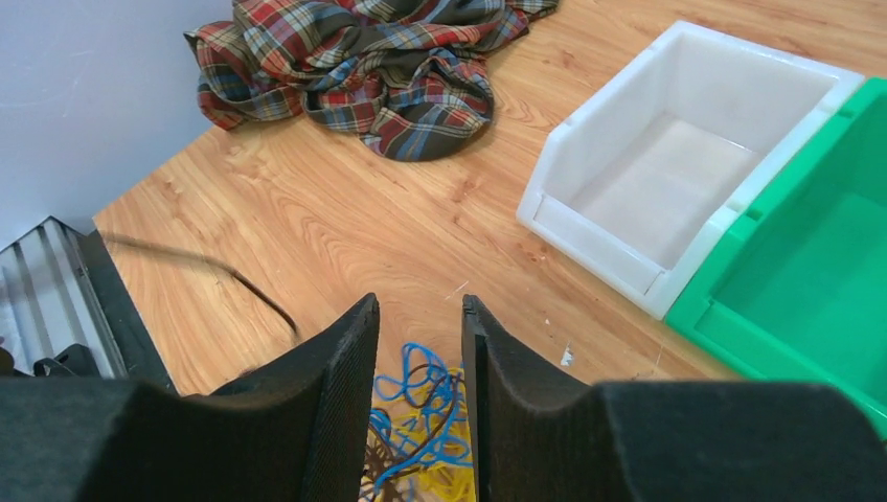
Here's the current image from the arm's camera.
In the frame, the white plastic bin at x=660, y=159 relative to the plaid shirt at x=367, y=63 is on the right.
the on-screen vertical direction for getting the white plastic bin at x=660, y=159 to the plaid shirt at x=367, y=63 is up
